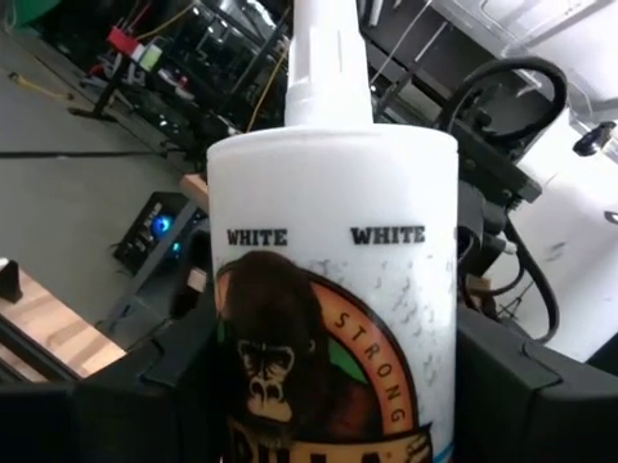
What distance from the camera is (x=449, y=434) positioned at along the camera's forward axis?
0.074 metres

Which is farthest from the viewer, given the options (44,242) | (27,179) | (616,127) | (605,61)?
(616,127)

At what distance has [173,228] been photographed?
6.219 feet

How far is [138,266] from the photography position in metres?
2.462

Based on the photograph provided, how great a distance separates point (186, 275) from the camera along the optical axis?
7.59 inches

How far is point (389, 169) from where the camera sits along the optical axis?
6.3cm

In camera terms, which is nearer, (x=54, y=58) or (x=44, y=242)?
(x=44, y=242)

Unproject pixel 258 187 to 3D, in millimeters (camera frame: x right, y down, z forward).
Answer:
(-8, -7, 65)

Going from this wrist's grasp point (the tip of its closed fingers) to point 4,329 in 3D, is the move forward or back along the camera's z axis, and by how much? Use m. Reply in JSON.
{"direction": "forward", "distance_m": 0.418}

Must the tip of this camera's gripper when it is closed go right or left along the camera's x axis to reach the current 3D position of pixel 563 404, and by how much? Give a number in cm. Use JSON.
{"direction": "right", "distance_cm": 2.6}

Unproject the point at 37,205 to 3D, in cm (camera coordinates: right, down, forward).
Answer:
(-164.1, -16.0, 243.9)

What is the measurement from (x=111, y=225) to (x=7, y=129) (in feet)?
3.488

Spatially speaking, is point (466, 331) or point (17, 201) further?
point (17, 201)

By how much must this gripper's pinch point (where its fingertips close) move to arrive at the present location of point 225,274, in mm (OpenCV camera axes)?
(-20, -13, -39)

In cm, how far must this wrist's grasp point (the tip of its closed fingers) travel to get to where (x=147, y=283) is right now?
200.7

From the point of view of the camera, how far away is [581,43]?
134.15 inches

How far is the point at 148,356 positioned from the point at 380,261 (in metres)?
0.041

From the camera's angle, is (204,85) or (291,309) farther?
(204,85)

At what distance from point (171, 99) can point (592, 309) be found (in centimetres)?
451.0

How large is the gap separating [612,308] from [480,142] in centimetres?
423.4

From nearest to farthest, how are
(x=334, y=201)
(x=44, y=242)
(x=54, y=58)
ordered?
(x=334, y=201) → (x=44, y=242) → (x=54, y=58)

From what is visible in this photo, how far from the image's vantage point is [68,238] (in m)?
2.382

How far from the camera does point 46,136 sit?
3214mm

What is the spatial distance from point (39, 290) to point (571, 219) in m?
4.908

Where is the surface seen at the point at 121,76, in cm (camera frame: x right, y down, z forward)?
(-204.4, -169.1, 445.1)

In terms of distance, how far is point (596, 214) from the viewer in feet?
14.249

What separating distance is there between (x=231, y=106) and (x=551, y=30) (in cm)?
291.9
